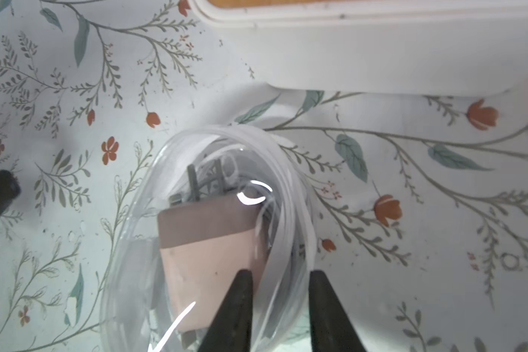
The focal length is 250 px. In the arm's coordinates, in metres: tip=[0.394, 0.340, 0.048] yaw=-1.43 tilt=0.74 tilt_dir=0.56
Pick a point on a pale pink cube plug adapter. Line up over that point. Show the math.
Pale pink cube plug adapter: at (204, 246)
Where the gripper would land: (302, 268)
Offset right in the image: about -0.028 m
Offset up in the image: about 0.013 m
Image right, in the arm's axes = (cos(yaw), sin(yaw)) = (cos(-1.43), sin(-1.43)) = (0.140, -0.990)
Image up, in the arm's axes = (-sin(yaw), cos(yaw)) = (0.990, 0.140)
Move = offset right * image right + offset up * image up = -0.028 * (0.140, -0.990) + 0.013 * (0.990, 0.140) = (0.009, 0.030) m
Target = tip + move = (0.394, 0.340) + (0.009, 0.030) = (0.403, 0.370) m
Distance to move = sqrt(0.009^2 + 0.030^2) = 0.031 m
Lined up before moving (within 0.02 m)? 0.031 >= 0.02, so no
